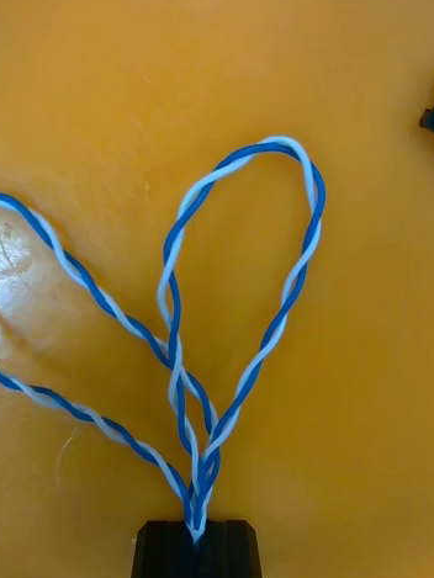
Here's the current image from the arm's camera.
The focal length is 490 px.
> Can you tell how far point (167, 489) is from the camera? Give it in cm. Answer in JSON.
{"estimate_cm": 9.5}
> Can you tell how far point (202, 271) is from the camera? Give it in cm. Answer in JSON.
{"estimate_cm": 7.9}
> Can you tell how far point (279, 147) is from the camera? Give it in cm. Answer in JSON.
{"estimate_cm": 7.3}
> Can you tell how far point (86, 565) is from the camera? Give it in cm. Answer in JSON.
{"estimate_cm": 10.1}
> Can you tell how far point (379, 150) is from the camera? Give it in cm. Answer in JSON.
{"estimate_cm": 7.4}
